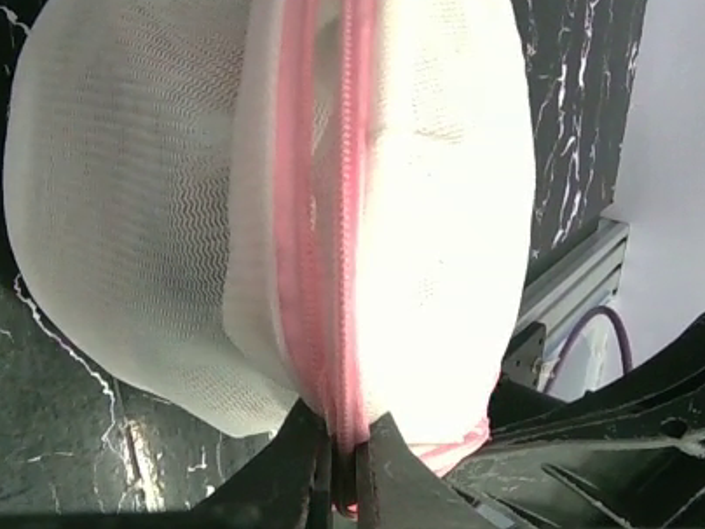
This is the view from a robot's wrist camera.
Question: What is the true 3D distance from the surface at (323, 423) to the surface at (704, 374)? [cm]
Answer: 18.7cm

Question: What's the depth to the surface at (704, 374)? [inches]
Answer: 9.7in

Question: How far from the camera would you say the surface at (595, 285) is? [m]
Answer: 0.655m

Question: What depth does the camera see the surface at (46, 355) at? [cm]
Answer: 20.9cm

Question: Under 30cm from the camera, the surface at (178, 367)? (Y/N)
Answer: Y

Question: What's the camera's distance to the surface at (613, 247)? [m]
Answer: 0.667m

